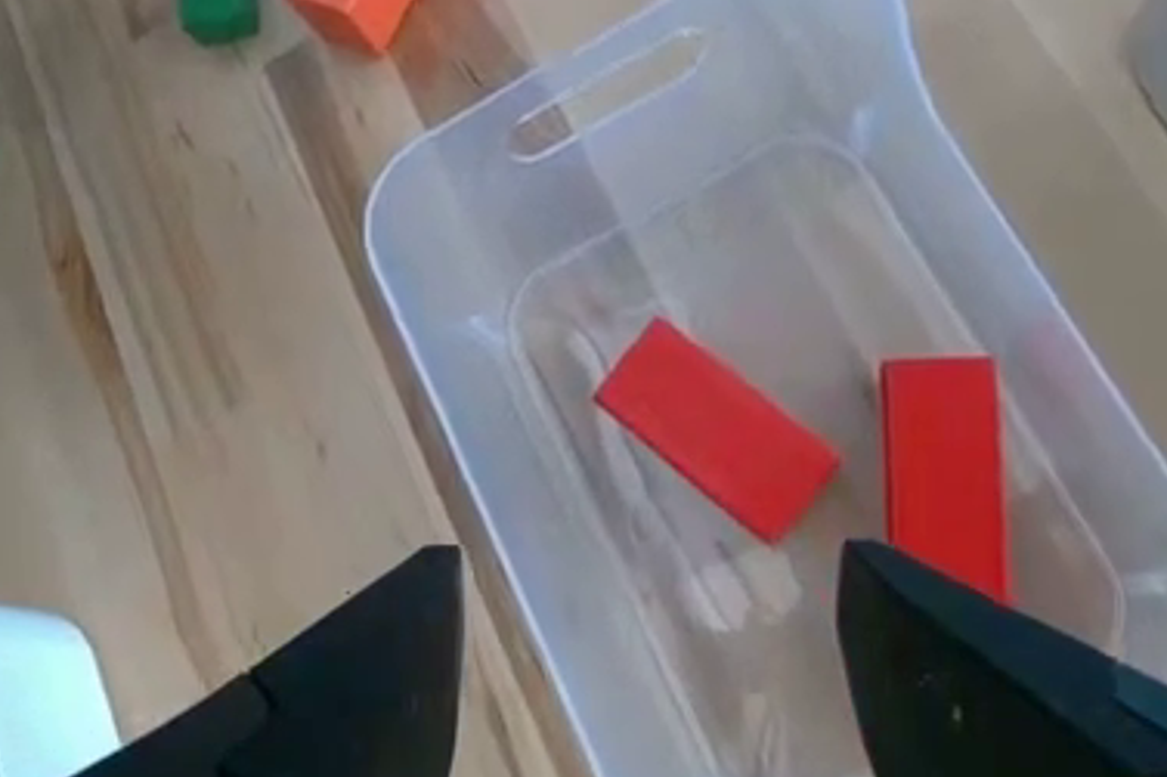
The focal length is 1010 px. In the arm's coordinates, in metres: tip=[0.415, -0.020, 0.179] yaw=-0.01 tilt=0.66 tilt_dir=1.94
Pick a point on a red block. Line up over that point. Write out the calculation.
Red block: at (676, 394)
Where the gripper would land: (783, 632)
Error right in the picture ≈ -0.023 m
Error up in the picture ≈ 0.060 m
Picture right, in the arm's axes = (cos(yaw), sin(yaw)) = (cos(-0.01), sin(-0.01)) = (1.000, -0.010)
Picture up, in the arm's axes = (-sin(yaw), cos(yaw)) = (0.010, 1.000)
Move = error right × picture right + error up × picture up = -0.023 × (1.000, -0.010) + 0.060 × (0.010, 1.000) = (-0.022, 0.060) m
Goal = tip + move = (0.415, -0.020) + (-0.022, 0.060) = (0.393, 0.040) m
Length of the move = √((-0.022)² + 0.060²) = 0.064 m
Lined up already (within 0.02 m)? 0.064 ≥ 0.02, so no
